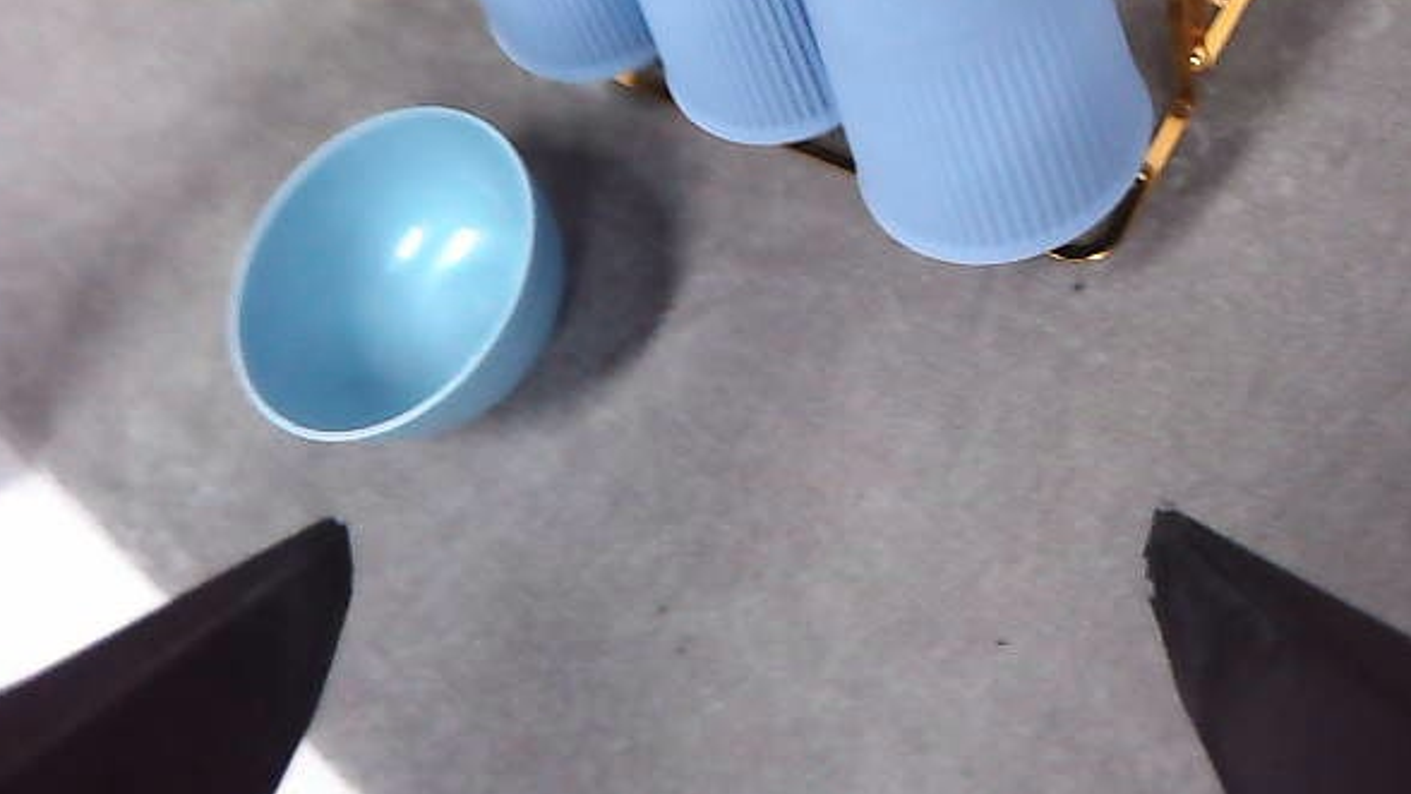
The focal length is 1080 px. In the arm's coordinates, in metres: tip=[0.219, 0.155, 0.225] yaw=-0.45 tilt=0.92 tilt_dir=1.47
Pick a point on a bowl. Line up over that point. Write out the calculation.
Bowl: pixel (394, 277)
Spot straight below the gripper: (1054, 721)
Gap right in the picture ≈ -0.220 m
Gap up in the picture ≈ 0.160 m
Picture right, in the arm's axes = (cos(yaw), sin(yaw)) = (cos(-0.45), sin(-0.45)) = (0.900, -0.435)
Picture up, in the arm's axes = (-sin(yaw), cos(yaw)) = (0.435, 0.900)
Move = gap right · picture right + gap up · picture up = -0.220 · (0.900, -0.435) + 0.160 · (0.435, 0.900) = (-0.128, 0.240) m
Goal = tip + move = (0.219, 0.155) + (-0.128, 0.240) = (0.091, 0.395) m
Length of the move = √((-0.128)² + 0.240²) = 0.272 m
Lined up before moving (within 0.02 m)? 0.272 ≥ 0.02, so no
